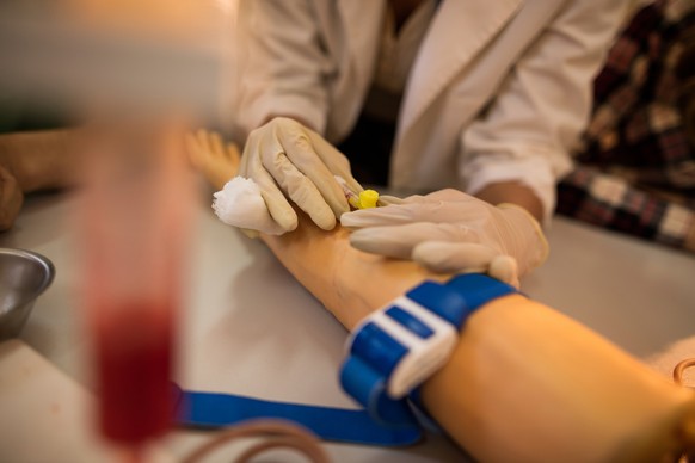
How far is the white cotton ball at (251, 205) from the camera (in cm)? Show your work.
Edge pixels: (239, 176), (270, 234)
True size ≈ 5.6 cm
Apparent size = √((270 - 239)² + (234 - 176)²) = 66 px
Focal length ≈ 480 px
Depth = focal length · true size / apparent size = 480 · 5.6 / 66 = 40.7 cm
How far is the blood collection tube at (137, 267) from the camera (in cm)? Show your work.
Edge pixels: (137, 125), (135, 446)
True size ≈ 11.9 cm
Apparent size = √((137 - 135)² + (446 - 125)²) = 321 px
Depth = focal length · true size / apparent size = 480 · 11.9 / 321 = 17.8 cm
